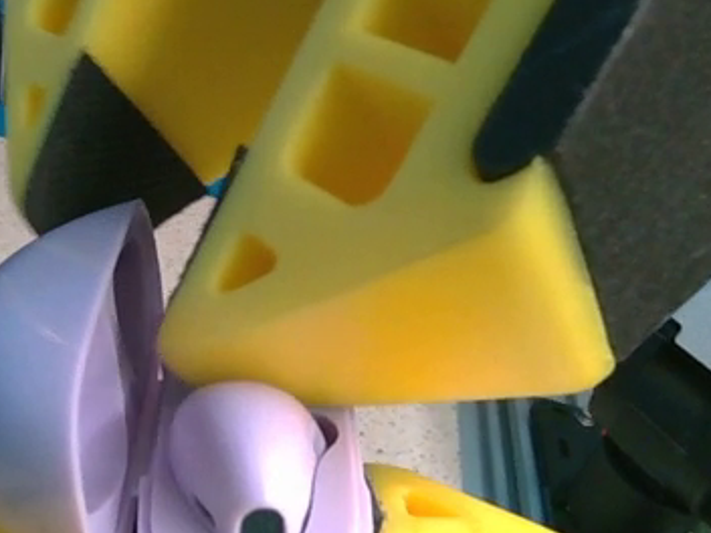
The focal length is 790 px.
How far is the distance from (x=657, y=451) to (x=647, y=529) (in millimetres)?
65

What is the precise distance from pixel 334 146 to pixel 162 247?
0.542 meters

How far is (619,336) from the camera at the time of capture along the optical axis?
7.5 cm

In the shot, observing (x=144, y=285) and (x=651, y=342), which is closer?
(x=144, y=285)

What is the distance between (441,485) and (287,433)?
0.022m

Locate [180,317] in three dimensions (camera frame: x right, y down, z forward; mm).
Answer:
(-16, 5, 69)

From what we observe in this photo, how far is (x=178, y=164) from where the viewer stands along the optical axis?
0.102 m

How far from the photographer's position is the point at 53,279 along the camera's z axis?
0.070m

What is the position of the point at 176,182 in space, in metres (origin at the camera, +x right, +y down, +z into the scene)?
(-0.024, -0.011, 0.103)

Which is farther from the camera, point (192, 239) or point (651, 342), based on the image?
point (192, 239)

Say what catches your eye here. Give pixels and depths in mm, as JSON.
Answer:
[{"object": "lid", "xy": [35, 390], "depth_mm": 60}]

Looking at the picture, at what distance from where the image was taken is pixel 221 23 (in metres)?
0.097

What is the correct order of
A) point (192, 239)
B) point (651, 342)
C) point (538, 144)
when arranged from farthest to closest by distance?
point (192, 239) > point (651, 342) > point (538, 144)

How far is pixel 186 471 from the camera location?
2.64 inches

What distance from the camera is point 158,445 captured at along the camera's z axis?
7.2cm

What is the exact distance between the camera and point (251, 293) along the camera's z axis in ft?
0.215

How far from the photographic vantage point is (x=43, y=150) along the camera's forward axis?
8.6 centimetres

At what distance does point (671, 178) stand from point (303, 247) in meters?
0.030
